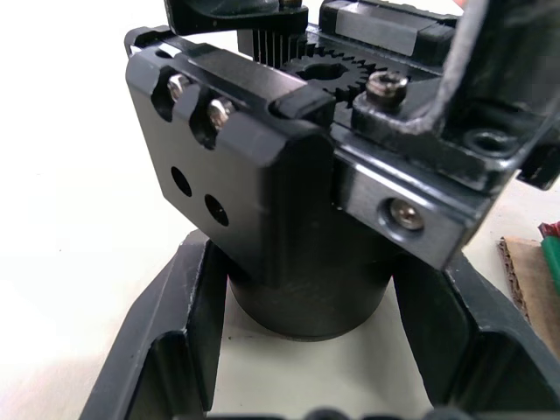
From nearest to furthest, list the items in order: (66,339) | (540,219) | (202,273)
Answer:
(202,273), (66,339), (540,219)

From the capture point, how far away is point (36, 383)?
8.4 cm

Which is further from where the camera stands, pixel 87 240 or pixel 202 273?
pixel 87 240

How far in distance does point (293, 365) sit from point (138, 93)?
0.07m

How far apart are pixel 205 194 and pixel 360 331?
6.5 cm

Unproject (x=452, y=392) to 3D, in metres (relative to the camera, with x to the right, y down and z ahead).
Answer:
(0.033, 0.034, 0.064)

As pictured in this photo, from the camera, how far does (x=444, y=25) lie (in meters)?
0.07

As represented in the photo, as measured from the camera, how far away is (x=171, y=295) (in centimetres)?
6.4

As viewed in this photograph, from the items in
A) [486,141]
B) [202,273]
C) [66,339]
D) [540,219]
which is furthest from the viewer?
[540,219]

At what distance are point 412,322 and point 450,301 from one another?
0.02m

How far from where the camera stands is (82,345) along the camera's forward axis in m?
0.09

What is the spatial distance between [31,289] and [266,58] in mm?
95

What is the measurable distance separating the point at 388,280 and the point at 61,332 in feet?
0.29

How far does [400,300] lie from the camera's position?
0.08 m

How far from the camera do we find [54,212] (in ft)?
0.41

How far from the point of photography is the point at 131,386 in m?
0.05

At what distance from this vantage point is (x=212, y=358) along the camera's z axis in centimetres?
7.0

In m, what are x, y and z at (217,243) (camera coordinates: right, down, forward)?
(-0.011, 0.006, 0.064)

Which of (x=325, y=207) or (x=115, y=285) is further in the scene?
(x=115, y=285)

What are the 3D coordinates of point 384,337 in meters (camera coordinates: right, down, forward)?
(0.030, 0.036, 0.096)

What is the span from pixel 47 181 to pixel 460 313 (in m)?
0.15

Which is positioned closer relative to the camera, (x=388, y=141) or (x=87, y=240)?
(x=388, y=141)

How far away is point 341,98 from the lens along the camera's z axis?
6.2 cm
